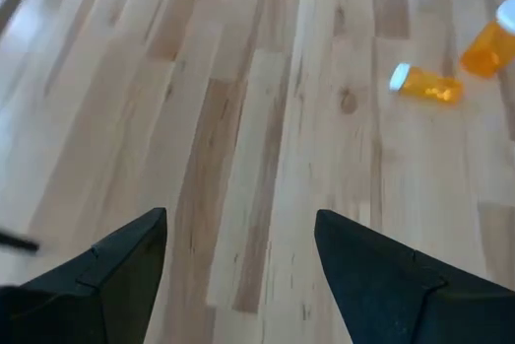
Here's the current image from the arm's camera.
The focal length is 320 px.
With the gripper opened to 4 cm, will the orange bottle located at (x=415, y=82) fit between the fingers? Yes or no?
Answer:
Yes
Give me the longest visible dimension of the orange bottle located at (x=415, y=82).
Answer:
I make the orange bottle located at (x=415, y=82) about 7.5 cm.
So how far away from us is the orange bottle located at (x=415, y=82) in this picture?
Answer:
Depth: 33.2 cm.
